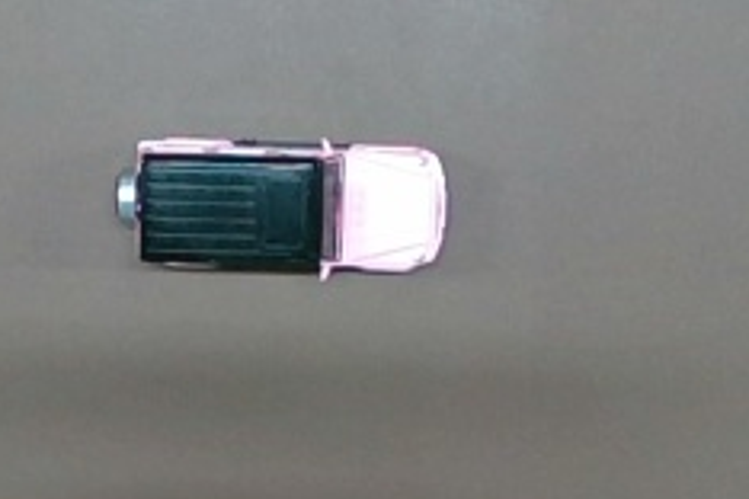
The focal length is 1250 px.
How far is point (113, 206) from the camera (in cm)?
52.9
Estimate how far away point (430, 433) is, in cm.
53.8
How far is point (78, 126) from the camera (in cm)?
52.5
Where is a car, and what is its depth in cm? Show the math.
Location: (260, 206)
Edge pixels: (279, 269), (283, 141)
Size in pixels = √((283 - 279)² + (269 - 141)²) = 128 px
Real size ≈ 5.0 cm
Distance from the camera = focal length × real size / size in pixels = 1250 × 5.0 / 128 = 48.8 cm
